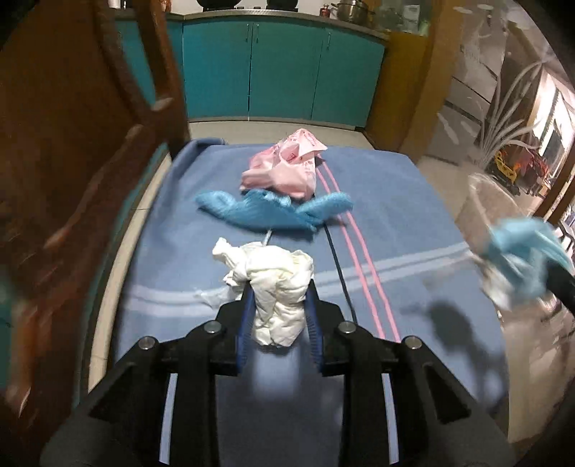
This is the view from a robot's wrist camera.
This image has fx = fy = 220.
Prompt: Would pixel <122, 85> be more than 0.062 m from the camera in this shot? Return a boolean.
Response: True

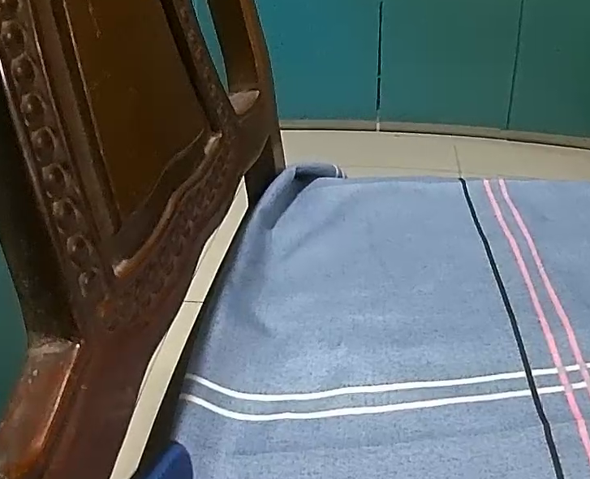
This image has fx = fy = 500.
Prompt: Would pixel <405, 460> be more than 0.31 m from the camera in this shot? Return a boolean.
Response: False

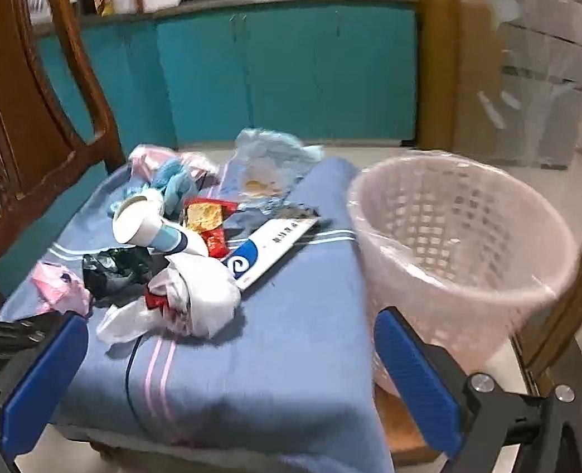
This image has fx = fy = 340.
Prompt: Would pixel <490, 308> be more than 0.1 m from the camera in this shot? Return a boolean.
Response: True

